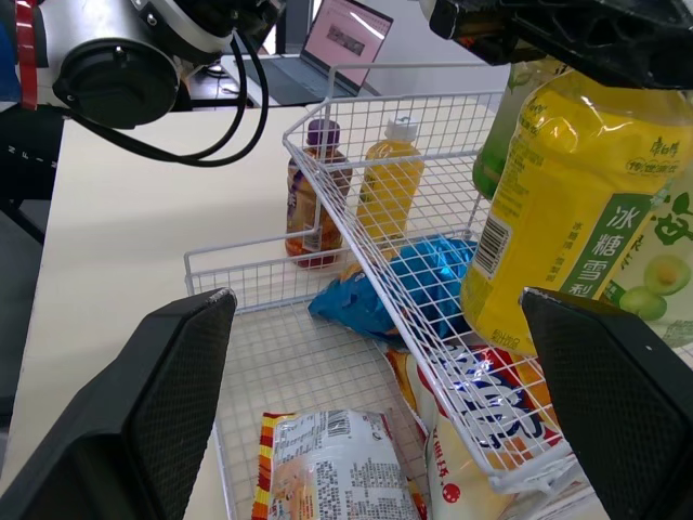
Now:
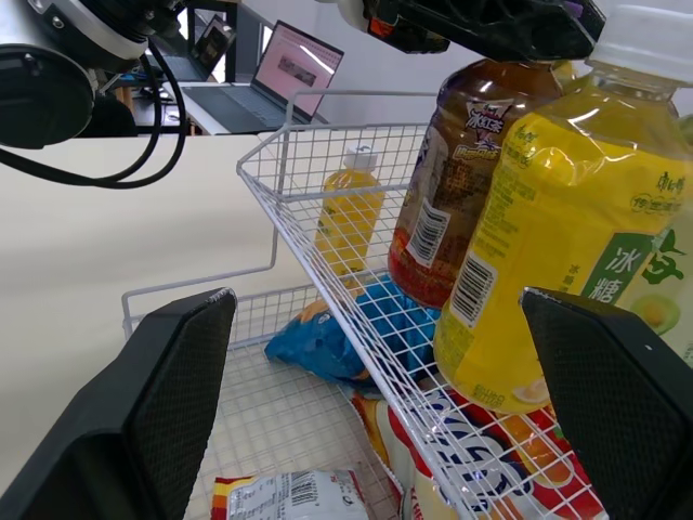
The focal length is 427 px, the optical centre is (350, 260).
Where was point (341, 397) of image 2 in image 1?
[377, 351]
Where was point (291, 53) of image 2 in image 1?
[340, 22]
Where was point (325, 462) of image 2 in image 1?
[360, 406]
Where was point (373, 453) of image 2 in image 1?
[402, 400]
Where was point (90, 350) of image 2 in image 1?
[157, 301]
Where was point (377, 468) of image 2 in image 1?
[406, 414]
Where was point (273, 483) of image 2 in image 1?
[312, 419]
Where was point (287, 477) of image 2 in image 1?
[324, 414]
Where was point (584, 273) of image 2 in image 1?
[586, 229]
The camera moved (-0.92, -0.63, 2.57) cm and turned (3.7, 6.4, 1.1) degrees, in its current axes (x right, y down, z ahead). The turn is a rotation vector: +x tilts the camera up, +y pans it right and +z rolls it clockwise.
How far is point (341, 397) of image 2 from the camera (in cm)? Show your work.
In image 1: (377, 351)
Lens distortion: small
With the camera's turn undone = (377, 351) rotated by (-3.7, -6.4, -1.1) degrees = (331, 380)
Parallax in y = 380 − 397 = -17 px
Pixels from centre = 380 − 260 = 120 px
Depth = (focal length × move down − pixels from centre × move ahead) / parallax = (427 × (-0.63) − 120 × 2.57) / (-17) = (-269.01 − 308.4) / (-17) = -577.41 / (-17) = 34.0 cm
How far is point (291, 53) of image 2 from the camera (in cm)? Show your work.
In image 1: (340, 22)
Lens distortion: small
With the camera's turn undone = (340, 22) rotated by (-3.7, -6.4, -1.1) degrees = (289, 56)
Parallax in y = 56 − 53 = 3 px, too small to triangulate
Estimated depth ≈ 116.4 cm
